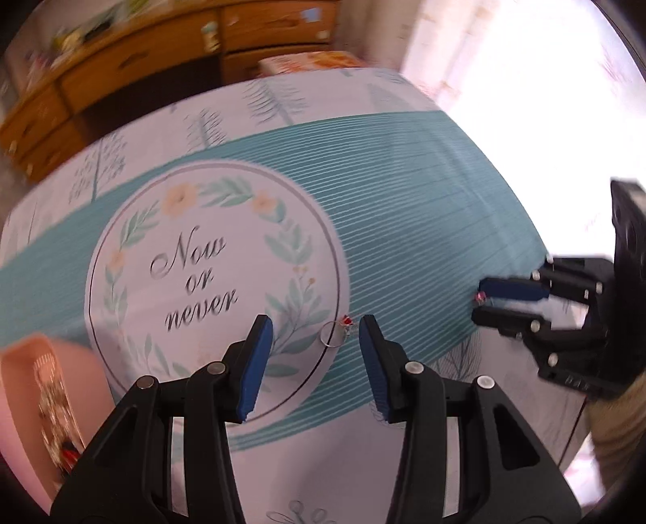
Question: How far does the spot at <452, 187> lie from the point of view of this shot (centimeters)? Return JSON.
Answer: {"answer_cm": 21.4}

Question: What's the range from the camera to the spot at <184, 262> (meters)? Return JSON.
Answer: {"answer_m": 0.158}

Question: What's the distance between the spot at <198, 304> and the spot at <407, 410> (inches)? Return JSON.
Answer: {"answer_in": 5.4}

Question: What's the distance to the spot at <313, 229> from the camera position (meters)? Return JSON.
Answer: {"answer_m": 0.178}

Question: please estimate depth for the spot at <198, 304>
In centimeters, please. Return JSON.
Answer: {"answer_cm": 14.8}

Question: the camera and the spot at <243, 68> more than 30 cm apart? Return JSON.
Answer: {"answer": true}

